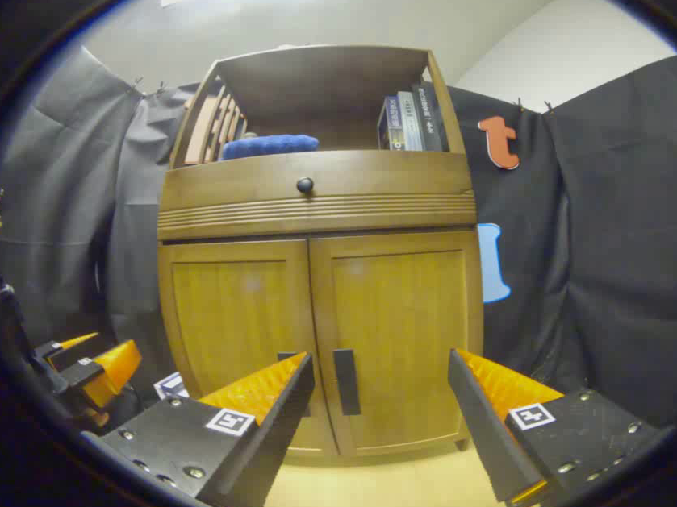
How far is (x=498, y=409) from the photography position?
7.3 centimetres

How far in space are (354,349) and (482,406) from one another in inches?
12.22

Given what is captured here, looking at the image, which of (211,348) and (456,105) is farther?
(456,105)

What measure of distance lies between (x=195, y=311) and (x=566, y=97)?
1849 millimetres

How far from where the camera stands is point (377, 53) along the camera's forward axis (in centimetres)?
50.6

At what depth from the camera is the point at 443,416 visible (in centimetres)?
37.0

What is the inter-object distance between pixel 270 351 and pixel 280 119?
880mm

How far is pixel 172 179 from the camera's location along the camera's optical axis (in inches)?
15.03

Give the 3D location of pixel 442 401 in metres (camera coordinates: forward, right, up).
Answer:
(0.370, 0.175, -0.307)

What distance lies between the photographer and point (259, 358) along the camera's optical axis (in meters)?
0.373

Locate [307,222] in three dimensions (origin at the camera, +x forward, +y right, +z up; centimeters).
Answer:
(38.0, -4.7, 5.2)

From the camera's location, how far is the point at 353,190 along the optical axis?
0.388 metres

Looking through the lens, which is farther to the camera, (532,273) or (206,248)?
(532,273)

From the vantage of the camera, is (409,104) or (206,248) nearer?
(206,248)

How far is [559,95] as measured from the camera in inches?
30.79

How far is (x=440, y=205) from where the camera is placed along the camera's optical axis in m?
0.384

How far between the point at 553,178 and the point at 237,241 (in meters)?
1.217

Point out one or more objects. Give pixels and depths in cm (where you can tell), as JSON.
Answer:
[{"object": "small dark knob", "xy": [304, 185], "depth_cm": 37.3}, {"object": "pale desk", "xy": [376, 492]}, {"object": "folded blue cloth", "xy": [269, 145], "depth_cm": 41.7}]
